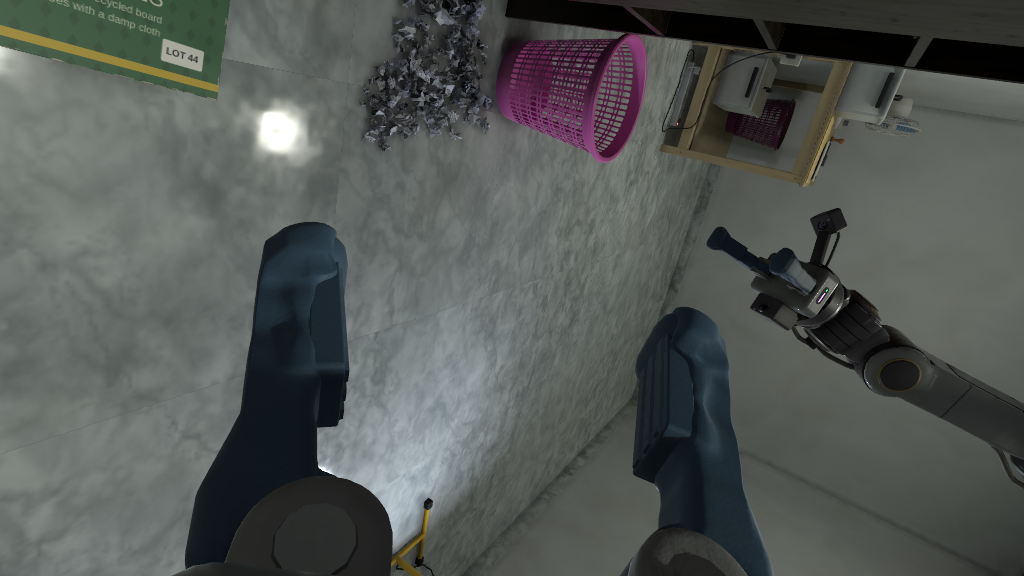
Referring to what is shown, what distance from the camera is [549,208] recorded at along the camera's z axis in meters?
1.93

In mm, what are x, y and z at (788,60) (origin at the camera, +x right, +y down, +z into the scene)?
(1287, -1059, 2362)

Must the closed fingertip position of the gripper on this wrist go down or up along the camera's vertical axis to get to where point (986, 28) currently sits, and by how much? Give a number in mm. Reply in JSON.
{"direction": "up", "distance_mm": 302}

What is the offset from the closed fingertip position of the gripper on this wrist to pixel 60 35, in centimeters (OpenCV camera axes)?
(-49.4, -28.1, 43.4)

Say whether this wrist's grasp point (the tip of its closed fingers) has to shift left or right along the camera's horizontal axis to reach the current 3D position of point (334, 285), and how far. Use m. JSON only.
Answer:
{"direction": "left", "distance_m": 0.032}

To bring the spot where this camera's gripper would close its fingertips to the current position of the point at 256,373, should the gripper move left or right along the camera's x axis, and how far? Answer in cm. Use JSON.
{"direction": "left", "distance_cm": 3.7}

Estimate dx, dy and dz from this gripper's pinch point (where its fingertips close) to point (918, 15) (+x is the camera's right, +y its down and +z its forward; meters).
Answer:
(0.475, -0.320, 0.467)

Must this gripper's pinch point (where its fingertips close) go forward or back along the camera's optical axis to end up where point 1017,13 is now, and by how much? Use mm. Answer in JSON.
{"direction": "forward", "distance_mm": 398}

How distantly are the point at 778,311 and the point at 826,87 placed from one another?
2354 millimetres

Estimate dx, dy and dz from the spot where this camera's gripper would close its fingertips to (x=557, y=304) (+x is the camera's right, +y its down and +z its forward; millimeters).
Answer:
(212, 73, 2213)

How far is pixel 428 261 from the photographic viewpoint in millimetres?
1425

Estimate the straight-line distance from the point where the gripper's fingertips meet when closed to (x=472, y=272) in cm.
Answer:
151.9

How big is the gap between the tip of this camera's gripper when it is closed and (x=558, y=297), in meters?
2.20

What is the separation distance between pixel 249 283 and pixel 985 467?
176.87 inches

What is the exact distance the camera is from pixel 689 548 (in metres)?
0.07

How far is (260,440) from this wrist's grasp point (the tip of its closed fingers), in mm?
65

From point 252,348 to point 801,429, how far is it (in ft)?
15.01

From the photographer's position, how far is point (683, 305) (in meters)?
4.22

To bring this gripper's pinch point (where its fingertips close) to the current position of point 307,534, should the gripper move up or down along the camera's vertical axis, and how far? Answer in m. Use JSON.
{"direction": "down", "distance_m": 0.025}

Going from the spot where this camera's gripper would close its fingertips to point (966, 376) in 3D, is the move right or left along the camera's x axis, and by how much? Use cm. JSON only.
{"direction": "right", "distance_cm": 50.5}
